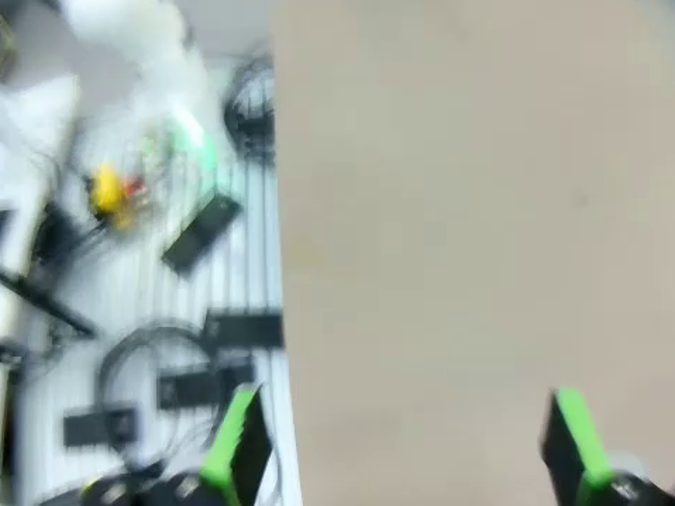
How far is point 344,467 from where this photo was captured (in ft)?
1.53

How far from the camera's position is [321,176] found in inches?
24.80

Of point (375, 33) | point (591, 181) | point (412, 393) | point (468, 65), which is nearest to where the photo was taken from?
point (412, 393)

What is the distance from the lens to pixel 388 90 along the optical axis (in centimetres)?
67.7

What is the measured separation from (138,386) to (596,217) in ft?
2.17

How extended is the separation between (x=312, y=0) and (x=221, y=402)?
2.173 ft

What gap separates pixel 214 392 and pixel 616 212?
0.56 metres

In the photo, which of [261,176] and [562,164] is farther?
[261,176]

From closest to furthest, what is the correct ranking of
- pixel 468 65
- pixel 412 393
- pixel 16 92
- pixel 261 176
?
1. pixel 412 393
2. pixel 468 65
3. pixel 261 176
4. pixel 16 92

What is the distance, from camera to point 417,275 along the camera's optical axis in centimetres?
54.3

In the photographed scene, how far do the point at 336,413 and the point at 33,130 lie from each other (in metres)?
0.90

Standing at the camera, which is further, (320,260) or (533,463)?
(320,260)

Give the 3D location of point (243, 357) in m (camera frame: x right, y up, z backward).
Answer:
(-0.131, -0.143, -0.689)

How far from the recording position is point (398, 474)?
1.481ft

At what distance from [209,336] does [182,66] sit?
42.6cm

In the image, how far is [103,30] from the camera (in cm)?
59.1

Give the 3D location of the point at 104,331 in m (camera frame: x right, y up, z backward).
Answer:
(-0.376, -0.125, -0.763)

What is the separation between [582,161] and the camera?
1.857 ft

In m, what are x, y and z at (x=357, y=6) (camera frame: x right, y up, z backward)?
(0.027, 0.409, -0.783)

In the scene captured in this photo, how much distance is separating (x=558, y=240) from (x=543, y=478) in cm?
25.6

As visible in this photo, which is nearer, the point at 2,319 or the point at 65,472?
the point at 65,472

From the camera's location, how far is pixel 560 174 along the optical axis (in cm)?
56.6

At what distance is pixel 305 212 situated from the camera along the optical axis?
1.999 ft
